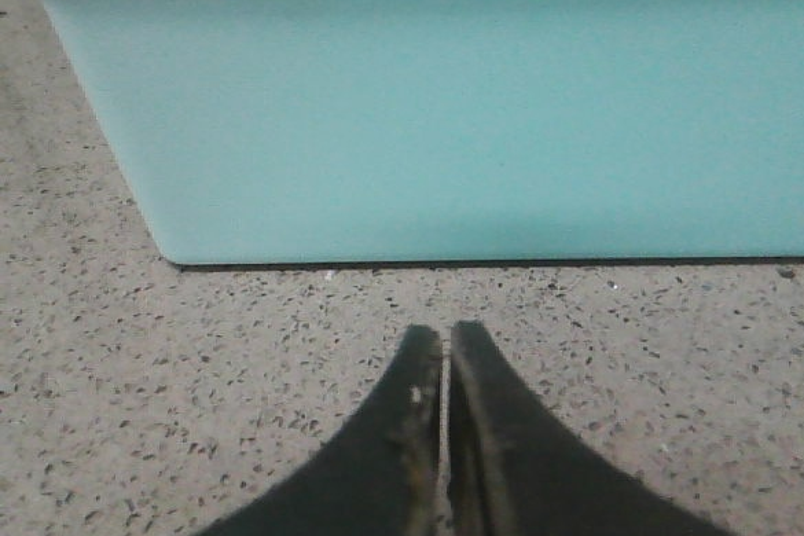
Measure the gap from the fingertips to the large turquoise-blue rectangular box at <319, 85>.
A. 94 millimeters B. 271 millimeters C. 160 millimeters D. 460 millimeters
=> A. 94 millimeters
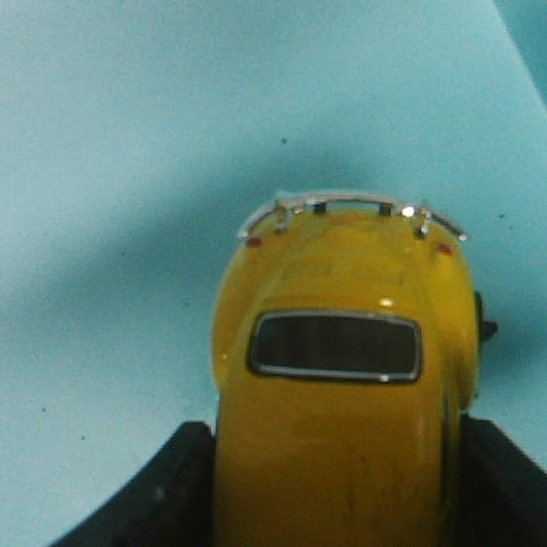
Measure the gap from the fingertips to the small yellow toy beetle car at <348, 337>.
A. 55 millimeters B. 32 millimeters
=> B. 32 millimeters
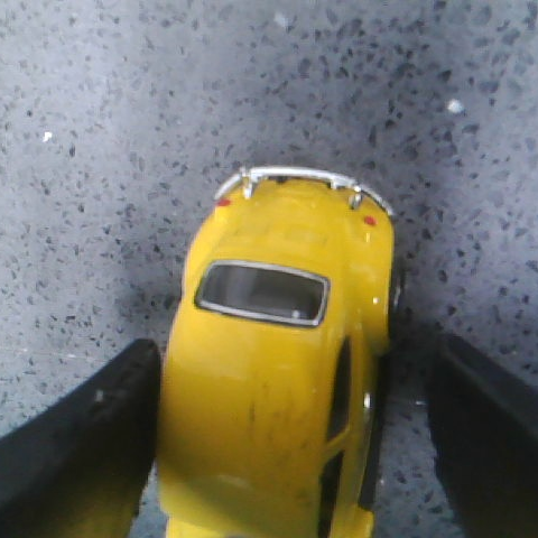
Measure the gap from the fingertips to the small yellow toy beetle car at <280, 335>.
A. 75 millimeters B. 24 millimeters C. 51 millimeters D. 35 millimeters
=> B. 24 millimeters
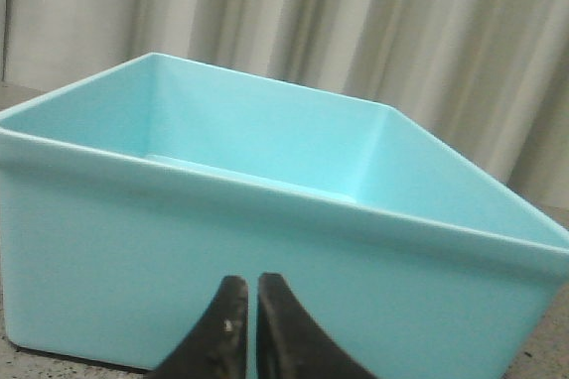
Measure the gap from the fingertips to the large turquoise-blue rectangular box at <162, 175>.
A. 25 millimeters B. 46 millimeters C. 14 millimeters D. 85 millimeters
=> D. 85 millimeters
